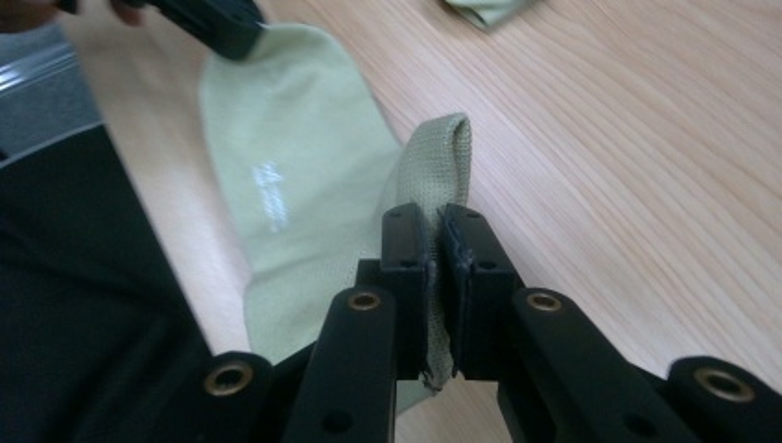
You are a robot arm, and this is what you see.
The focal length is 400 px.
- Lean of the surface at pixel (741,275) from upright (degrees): 90
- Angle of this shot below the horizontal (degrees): 68
